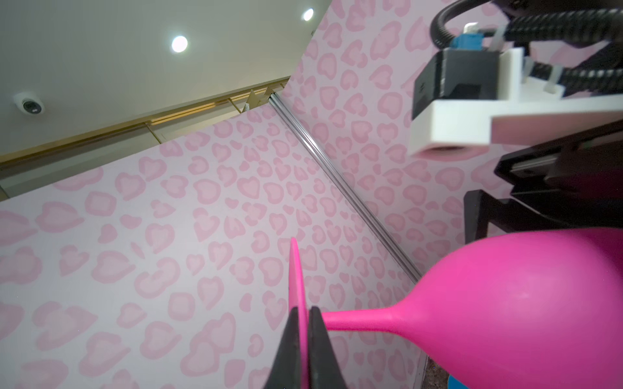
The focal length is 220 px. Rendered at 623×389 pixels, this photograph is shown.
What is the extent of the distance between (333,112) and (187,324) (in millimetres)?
683

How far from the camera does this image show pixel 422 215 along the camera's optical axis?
73.2cm

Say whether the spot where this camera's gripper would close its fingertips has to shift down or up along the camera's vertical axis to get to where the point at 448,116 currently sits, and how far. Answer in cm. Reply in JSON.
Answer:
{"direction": "up", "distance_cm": 8.5}

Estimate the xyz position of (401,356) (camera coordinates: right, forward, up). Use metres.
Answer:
(0.300, 0.661, -0.461)

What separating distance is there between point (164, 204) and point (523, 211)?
0.61 meters

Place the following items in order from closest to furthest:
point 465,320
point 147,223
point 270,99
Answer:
point 465,320 → point 147,223 → point 270,99

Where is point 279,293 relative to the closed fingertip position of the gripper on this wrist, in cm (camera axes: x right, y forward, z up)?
(-6.1, 47.1, -18.8)

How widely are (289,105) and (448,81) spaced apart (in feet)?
2.57

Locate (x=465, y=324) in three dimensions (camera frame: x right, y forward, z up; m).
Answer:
(0.065, 0.087, -0.049)

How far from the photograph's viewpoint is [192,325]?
0.45m

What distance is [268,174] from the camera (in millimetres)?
707

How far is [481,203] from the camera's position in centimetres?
16.9

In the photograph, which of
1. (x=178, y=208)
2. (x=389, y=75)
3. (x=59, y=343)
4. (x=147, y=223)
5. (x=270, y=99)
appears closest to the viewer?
(x=59, y=343)

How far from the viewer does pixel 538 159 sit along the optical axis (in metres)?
0.14

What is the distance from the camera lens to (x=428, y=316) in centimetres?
9.7

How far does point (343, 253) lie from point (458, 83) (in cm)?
65.9

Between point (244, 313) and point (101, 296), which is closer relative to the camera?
point (101, 296)

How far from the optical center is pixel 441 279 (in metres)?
0.10

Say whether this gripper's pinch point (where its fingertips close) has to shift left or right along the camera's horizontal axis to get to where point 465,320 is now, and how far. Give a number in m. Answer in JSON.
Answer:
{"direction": "right", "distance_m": 0.066}

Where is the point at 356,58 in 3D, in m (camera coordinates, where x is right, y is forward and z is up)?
(0.155, 0.636, 0.371)

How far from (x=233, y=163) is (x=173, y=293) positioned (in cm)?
35.2

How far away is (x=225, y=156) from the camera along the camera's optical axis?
657 mm

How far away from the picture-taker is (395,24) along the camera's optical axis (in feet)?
1.81

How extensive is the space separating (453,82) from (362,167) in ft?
2.26

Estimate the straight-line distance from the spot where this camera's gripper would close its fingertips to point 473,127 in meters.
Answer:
0.11

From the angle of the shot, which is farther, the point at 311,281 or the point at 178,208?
the point at 311,281

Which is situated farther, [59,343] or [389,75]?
[389,75]
